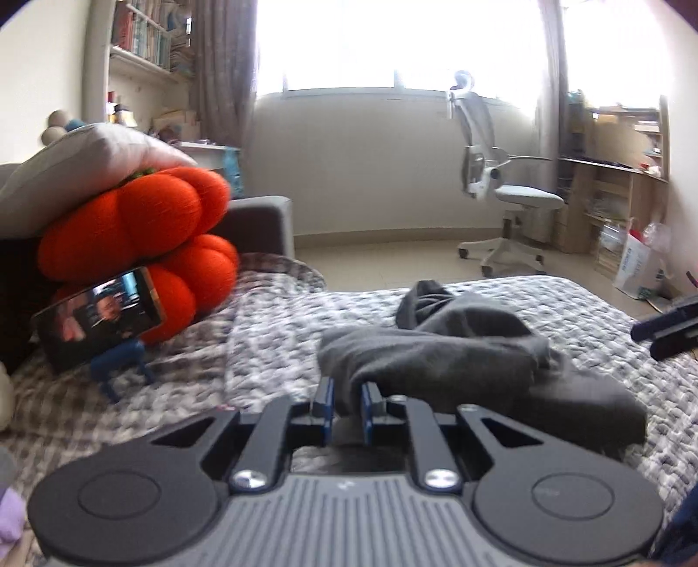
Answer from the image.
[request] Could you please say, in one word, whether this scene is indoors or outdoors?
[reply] Indoors
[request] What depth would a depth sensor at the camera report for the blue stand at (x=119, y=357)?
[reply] Roughly 29.9 centimetres.
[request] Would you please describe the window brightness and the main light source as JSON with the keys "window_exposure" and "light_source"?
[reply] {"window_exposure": "overexposed", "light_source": "daylight"}
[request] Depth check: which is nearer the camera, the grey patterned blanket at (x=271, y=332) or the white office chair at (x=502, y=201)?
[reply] The grey patterned blanket.
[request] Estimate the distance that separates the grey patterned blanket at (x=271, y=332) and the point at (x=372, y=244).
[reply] Approximately 192.2 centimetres.
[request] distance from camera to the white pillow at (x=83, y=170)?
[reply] The white pillow at (x=83, y=170) sits about 29.2 centimetres away.
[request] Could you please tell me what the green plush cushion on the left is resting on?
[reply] The plush cushion on the left is actually orange-red rather than green, and it is resting on the sofa or bed area with the checked cover.
